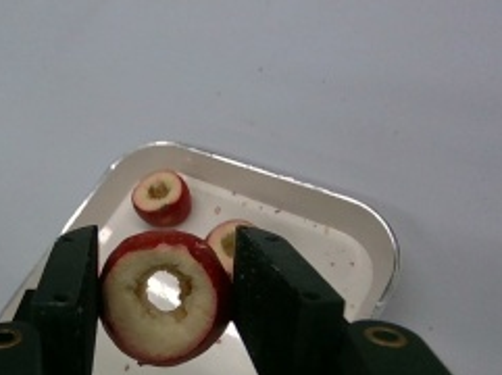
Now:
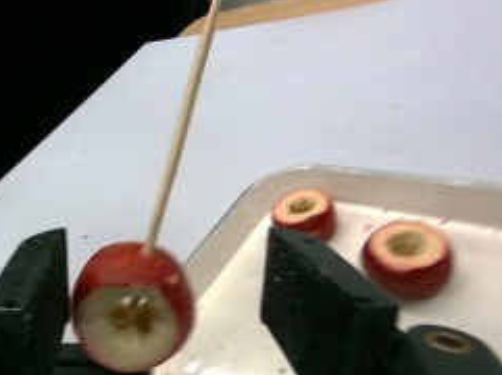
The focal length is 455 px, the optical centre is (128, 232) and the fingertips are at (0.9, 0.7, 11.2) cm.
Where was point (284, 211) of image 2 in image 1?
[143, 195]
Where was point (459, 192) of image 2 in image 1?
[290, 188]
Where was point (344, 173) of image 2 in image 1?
[202, 155]
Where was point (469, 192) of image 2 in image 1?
[299, 188]
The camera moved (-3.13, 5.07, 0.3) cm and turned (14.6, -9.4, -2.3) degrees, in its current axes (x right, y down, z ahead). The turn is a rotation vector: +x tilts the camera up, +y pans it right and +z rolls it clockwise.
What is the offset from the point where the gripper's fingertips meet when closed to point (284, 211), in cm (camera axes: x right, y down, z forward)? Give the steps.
Same point in image 1: (143, 195)
Lens distortion: small
Without the rotation = (143, 195) rotated by (-14.6, 9.4, 2.3) degrees = (219, 315)
Parallax in y = 315 - 211 = 104 px
Pixels from centre = 315 - 232 = 83 px
Depth = (focal length × move down - pixels from centre × move ahead) / parallax = (455 × 5.07 - 83 × 0.3) / 104 = (2306.85 - 24.9) / 104 = 2281.95 / 104 = 21.9 cm
Right of the camera = (x - centre x) × depth / focal length = (284 - 128) × 21.9 / 455 = 7.5 cm
Down from the camera = (y - centre y) × depth / focal length = (211 - 232) × 21.9 / 455 = -1.0 cm
Offset = (right, down, depth) - fingertips = (7.5, -1.0, 21.9) - (0.9, 0.7, 11.2) = (6.6, -1.7, 10.7) cm
Would the fingertips close on that exact spot? no
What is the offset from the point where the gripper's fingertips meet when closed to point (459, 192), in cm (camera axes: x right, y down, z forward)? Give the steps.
Same point in image 1: (290, 188)
Lens distortion: small
Without the rotation = (290, 188) rotated by (-14.6, 9.4, 2.3) degrees = (382, 315)
Parallax in y = 315 - 192 = 123 px
Pixels from centre = 315 - 232 = 83 px
Depth = (focal length × move down - pixels from centre × move ahead) / parallax = (455 × 5.07 - 83 × 0.3) / 123 = (2306.85 - 24.9) / 123 = 2281.95 / 123 = 18.6 cm
Right of the camera ≈ 13.7 cm
Down from the camera ≈ -1.7 cm
Offset = (right, down, depth) - fingertips = (13.7, -1.7, 18.6) - (0.9, 0.7, 11.2) = (12.8, -2.4, 7.4) cm
Would the fingertips close on that exact spot? no
